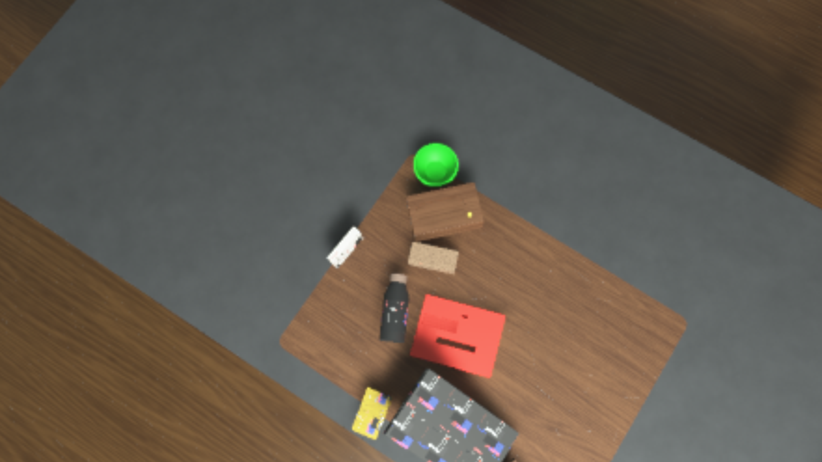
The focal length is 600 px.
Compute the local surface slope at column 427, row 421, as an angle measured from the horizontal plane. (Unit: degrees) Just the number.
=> 25
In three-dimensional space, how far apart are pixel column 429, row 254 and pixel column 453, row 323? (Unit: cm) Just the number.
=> 13.0
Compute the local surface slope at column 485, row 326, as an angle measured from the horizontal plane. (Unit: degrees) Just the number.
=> 0
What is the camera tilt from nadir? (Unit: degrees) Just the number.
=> 16
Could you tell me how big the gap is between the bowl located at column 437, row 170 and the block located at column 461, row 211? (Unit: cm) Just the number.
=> 1.2
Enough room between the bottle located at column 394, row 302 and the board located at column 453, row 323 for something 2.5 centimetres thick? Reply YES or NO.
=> NO
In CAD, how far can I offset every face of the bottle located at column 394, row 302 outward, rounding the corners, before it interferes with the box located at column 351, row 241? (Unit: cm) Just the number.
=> 8.8
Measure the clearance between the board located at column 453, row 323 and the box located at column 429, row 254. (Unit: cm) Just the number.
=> 4.8
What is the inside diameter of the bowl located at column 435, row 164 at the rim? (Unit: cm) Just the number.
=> 7.6
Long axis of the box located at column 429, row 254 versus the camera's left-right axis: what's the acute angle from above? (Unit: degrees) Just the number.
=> 13
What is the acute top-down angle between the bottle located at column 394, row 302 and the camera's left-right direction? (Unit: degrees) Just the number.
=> 84
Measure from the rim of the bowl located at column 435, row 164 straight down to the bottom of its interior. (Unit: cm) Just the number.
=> 3.0
